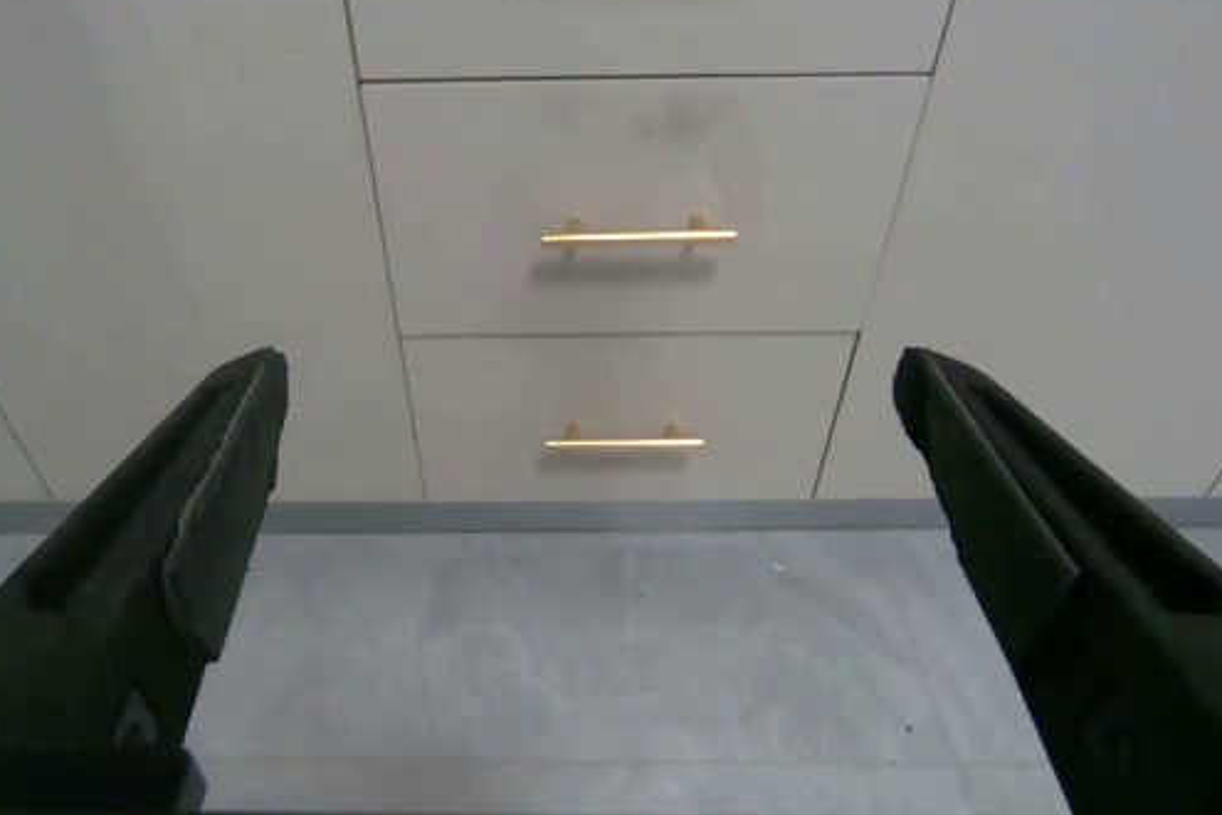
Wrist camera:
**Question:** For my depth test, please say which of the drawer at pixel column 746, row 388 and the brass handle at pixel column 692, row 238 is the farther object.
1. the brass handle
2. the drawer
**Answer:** 2

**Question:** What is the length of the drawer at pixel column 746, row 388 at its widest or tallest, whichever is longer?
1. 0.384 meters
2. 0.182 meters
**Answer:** 1

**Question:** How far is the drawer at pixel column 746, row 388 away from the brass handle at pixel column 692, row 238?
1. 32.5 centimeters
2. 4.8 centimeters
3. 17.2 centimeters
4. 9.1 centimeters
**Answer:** 3

